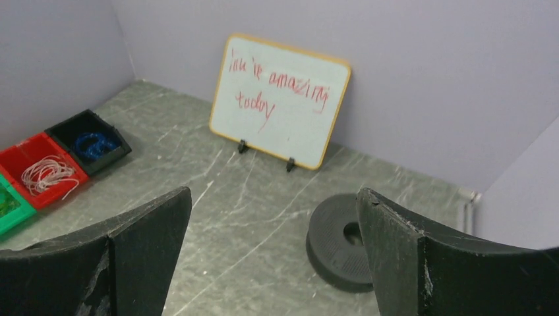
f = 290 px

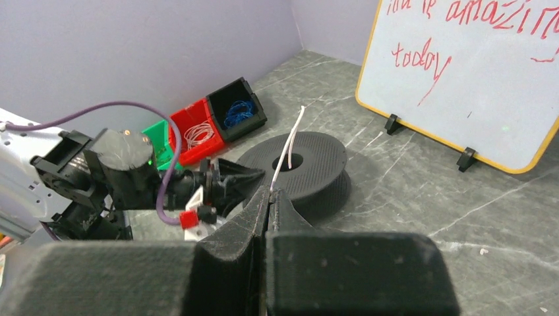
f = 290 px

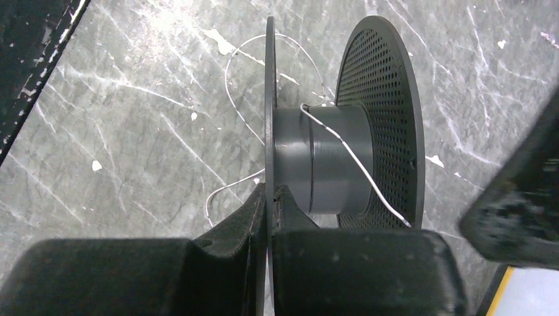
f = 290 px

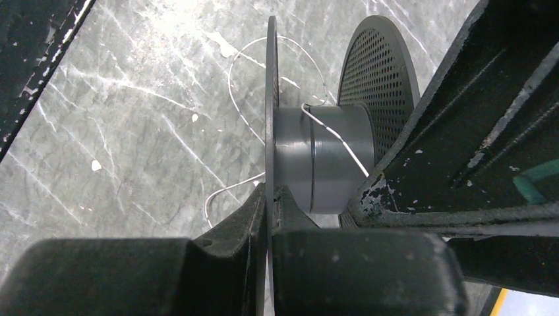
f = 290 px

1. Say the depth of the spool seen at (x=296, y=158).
~6.9 inches
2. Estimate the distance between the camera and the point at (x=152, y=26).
~11.3 inches
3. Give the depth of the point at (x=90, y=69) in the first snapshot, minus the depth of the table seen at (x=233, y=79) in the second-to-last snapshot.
23.0 inches
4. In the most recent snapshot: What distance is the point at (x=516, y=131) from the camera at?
~2.6 inches
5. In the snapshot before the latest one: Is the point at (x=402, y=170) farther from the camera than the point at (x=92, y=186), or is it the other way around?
the point at (x=92, y=186)
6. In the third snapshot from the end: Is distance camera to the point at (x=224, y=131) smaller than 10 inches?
no
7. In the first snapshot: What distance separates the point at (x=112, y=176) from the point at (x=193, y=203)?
~9.5 inches
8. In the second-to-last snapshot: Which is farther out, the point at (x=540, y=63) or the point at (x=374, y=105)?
the point at (x=540, y=63)
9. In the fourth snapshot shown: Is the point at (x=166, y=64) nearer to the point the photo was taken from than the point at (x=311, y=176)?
no
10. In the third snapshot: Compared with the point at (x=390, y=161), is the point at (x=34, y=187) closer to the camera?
no
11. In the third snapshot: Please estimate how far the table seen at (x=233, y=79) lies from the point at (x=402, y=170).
~8.7 inches
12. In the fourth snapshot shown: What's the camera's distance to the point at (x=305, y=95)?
~12.7 inches
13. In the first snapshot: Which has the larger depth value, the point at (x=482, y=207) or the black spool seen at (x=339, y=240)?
the point at (x=482, y=207)
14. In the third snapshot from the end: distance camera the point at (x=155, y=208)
~14.8 inches
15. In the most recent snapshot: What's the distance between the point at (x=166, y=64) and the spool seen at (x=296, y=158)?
~7.8 inches
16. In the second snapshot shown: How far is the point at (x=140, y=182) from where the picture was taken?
~12.9 inches
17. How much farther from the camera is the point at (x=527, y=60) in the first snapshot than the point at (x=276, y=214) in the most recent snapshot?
16.8 inches
